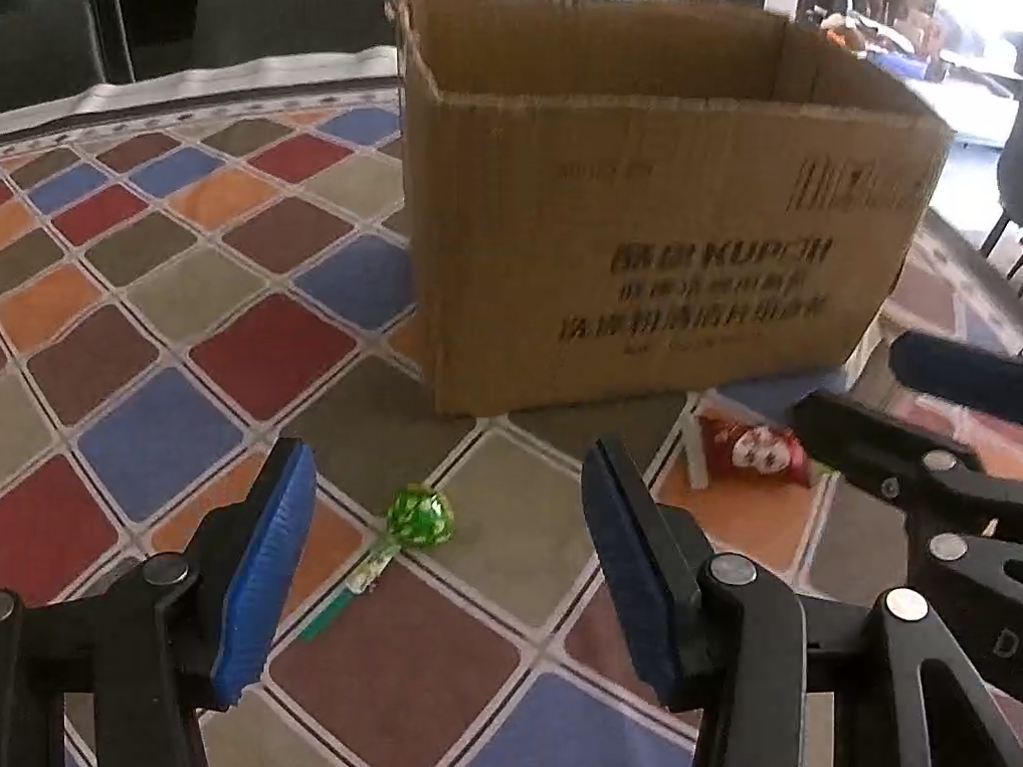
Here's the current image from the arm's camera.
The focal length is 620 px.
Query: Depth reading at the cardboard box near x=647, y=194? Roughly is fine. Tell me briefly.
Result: In this image, the depth of the cardboard box near x=647, y=194 is roughly 20 cm.
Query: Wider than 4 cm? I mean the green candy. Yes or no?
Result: no
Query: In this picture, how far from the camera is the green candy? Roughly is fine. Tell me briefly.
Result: The green candy lies at roughly 21 cm from the camera.
